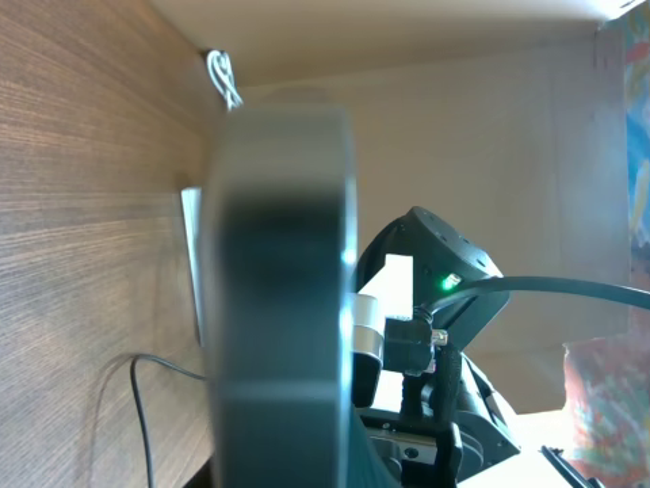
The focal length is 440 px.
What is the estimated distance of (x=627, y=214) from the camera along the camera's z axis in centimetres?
93.9

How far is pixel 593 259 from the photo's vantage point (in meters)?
0.954

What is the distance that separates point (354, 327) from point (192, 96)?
22.11 inches

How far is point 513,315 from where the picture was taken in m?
0.972

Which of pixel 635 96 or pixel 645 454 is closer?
pixel 635 96

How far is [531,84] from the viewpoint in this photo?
0.903 m

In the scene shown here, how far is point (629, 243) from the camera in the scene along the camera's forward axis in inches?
37.31

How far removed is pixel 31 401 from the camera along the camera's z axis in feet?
0.816

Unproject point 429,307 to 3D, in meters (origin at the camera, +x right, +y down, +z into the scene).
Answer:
(0.052, 0.031, 0.222)

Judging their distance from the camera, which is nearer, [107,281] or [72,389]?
[72,389]

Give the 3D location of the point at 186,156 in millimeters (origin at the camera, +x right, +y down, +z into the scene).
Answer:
(-181, -114, 562)

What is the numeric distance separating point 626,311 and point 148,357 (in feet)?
3.278

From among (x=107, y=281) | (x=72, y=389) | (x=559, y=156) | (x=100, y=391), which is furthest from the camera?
(x=559, y=156)

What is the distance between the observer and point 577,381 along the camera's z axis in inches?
103.51

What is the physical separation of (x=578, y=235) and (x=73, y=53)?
37.97 inches

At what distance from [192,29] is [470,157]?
1.949 feet

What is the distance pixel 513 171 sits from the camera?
3.041 feet

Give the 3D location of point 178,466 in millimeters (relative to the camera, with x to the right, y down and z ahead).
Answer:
(-152, 230, 442)

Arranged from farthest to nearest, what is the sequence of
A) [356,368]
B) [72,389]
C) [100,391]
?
[100,391] > [72,389] > [356,368]

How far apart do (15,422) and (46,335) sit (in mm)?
53

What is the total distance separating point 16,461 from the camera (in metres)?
0.233

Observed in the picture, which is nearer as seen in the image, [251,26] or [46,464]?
[46,464]

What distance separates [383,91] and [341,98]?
8.6 cm
